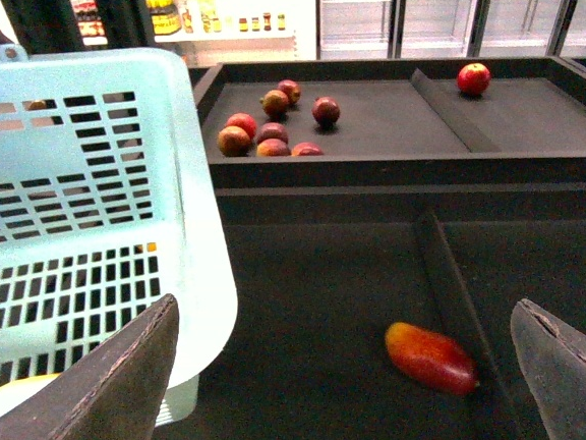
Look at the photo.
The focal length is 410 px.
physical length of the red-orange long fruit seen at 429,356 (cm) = 11
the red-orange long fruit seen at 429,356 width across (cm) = 6
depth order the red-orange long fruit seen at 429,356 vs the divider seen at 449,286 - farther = divider
